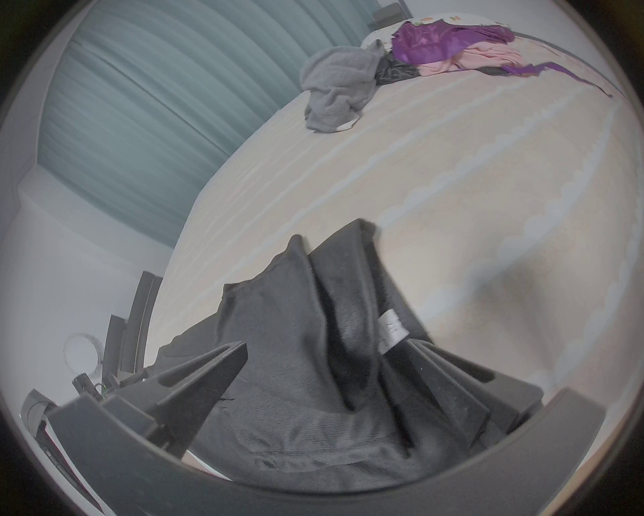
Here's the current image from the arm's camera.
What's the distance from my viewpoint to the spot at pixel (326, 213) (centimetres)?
around 18 cm
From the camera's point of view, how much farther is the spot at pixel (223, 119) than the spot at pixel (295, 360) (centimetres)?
around 89 cm
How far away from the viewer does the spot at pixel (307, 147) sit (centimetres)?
around 29 cm
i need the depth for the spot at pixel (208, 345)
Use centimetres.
around 19 cm
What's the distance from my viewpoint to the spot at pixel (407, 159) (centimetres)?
around 15 cm
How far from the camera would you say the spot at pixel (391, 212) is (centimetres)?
around 14 cm
